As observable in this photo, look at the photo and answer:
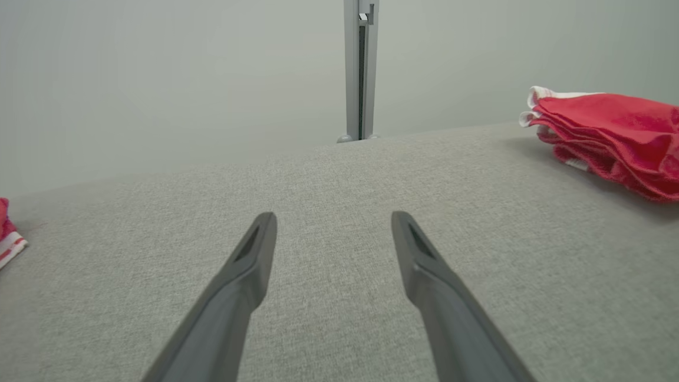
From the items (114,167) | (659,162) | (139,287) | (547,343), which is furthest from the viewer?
(114,167)

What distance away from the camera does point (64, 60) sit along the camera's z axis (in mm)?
492

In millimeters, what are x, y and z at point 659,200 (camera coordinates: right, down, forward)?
(256, 8, 214)

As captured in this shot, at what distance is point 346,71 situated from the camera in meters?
0.627

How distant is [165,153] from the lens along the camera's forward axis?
2.052 ft

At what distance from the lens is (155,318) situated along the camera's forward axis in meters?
0.154

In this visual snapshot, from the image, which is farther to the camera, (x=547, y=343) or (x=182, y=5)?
(x=182, y=5)

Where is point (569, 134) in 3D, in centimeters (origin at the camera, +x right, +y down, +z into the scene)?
(21.0, -5.2, 25.7)

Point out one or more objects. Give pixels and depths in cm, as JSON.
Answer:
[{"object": "grey post", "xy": [360, 58], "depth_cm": 62.1}, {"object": "garment", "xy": [623, 134], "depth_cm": 21.9}]

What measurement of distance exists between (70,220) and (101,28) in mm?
430

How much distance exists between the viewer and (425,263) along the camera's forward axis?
3.20 inches

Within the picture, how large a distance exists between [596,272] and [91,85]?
2.486 feet

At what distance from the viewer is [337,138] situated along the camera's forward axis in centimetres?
70.6

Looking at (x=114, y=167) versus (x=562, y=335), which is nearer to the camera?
(x=562, y=335)

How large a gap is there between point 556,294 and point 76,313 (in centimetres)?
27.6

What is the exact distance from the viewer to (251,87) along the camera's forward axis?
59.7 centimetres

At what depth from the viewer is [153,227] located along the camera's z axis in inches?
8.85

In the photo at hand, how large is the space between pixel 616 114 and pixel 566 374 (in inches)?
9.52
